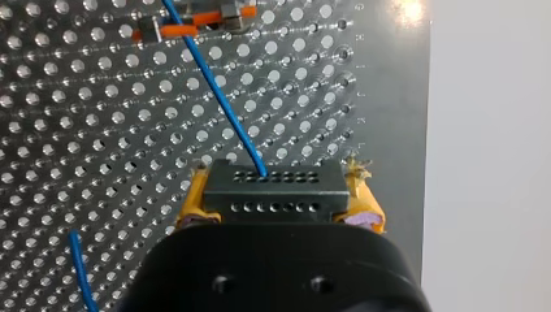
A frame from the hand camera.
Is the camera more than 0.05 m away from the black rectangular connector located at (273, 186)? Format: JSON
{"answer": true}

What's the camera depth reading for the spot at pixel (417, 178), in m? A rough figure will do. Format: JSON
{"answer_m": 0.32}

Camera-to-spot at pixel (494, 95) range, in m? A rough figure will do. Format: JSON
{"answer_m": 0.30}

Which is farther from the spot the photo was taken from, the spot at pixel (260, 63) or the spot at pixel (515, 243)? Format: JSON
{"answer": "spot at pixel (515, 243)"}

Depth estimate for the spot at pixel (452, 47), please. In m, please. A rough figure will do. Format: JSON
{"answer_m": 0.29}

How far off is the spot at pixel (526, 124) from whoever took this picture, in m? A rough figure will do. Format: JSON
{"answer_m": 0.31}

